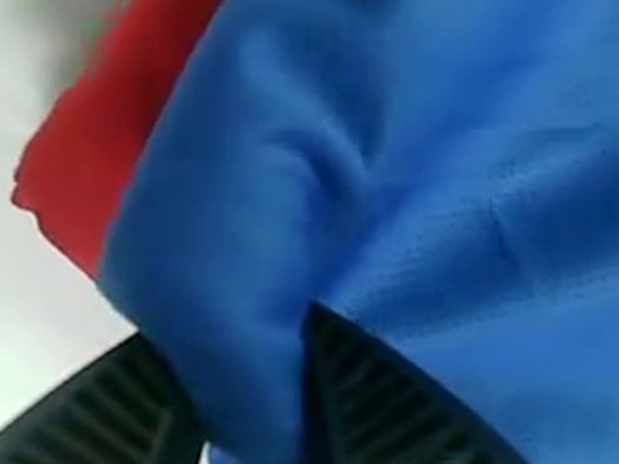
The photo places pixel (590,55) at a depth of 153 mm.
Looking through the camera, pixel (67,157) is about 148 mm away.
Pixel (438,283) is at a depth of 157 mm.
The estimated depth of pixel (251,348) from the camera is 119 mm.
In the real scene, pixel (274,339) and pixel (1,404) are separated by 106 mm, point to point.
Of pixel (155,412) and pixel (1,404), nearest the camera position is pixel (155,412).
Relative to the camera, pixel (274,339) sits at a depth of 120 mm.
